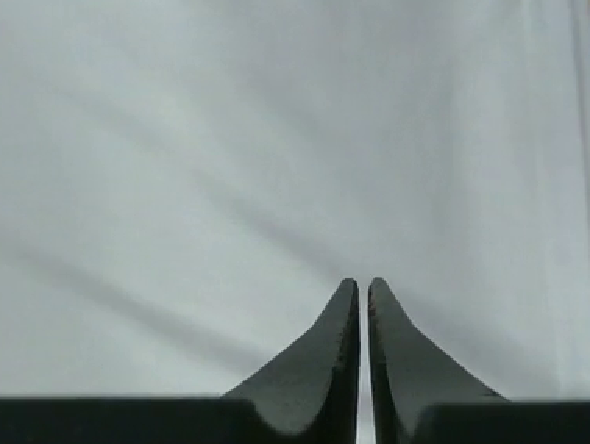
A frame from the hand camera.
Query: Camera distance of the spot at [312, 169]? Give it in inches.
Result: 10.4 in.
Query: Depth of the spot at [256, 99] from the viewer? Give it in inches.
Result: 10.4 in.
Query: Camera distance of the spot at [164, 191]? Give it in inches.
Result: 11.4 in.
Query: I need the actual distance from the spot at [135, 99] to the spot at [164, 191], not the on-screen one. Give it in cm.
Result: 4.3 cm.
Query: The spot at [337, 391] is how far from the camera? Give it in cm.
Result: 8.4 cm.
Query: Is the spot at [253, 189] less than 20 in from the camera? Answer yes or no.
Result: Yes.
